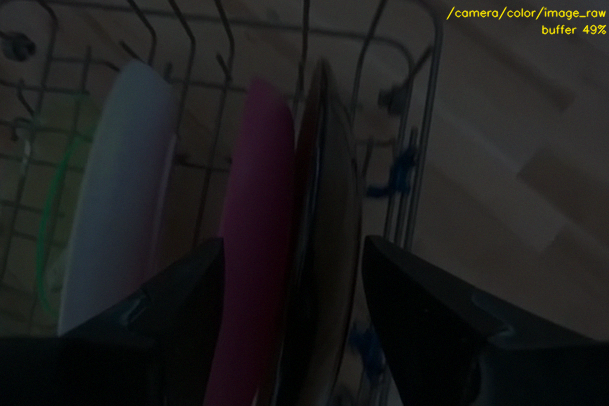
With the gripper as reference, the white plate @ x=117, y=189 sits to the left.
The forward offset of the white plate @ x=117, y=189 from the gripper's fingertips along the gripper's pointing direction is 54 mm.
